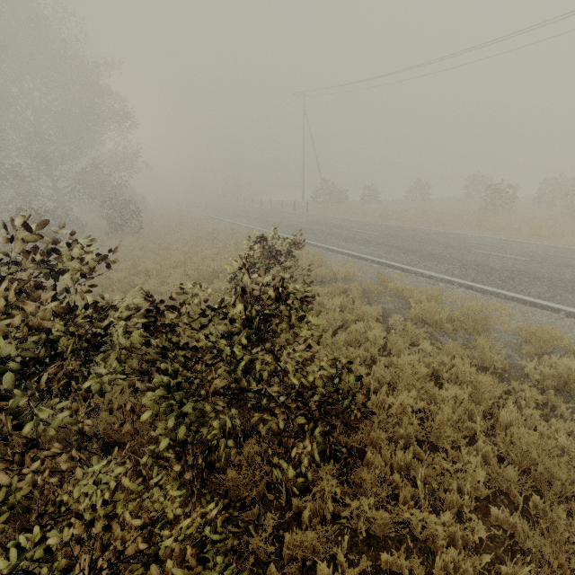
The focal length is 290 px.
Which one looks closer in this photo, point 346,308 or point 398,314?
point 398,314

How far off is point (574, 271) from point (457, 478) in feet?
31.9

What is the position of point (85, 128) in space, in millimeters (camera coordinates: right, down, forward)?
(-17945, -14108, 25578)

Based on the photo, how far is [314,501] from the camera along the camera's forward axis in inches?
143

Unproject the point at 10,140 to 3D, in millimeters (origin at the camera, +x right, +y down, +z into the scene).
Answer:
(-21164, -11217, 21953)

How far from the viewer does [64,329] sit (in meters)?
3.02

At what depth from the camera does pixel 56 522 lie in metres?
1.99

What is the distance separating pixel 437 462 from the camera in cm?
416

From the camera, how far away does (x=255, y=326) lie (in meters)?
3.73

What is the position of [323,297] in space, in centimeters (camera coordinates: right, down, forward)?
(122, 35, 966)

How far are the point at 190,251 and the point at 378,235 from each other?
10.6 metres

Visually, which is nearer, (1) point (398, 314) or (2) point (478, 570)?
(2) point (478, 570)

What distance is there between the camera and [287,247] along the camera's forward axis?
7.87 metres

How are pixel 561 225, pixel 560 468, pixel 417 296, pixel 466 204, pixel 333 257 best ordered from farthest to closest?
pixel 466 204
pixel 561 225
pixel 333 257
pixel 417 296
pixel 560 468

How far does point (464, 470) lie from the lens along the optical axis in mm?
4180

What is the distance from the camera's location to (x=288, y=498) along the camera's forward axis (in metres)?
3.96

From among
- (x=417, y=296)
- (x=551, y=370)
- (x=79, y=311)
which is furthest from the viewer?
(x=417, y=296)

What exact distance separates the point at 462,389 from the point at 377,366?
1518 mm

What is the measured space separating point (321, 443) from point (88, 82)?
33512 mm

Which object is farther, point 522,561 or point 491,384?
point 491,384

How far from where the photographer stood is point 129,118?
26172 mm
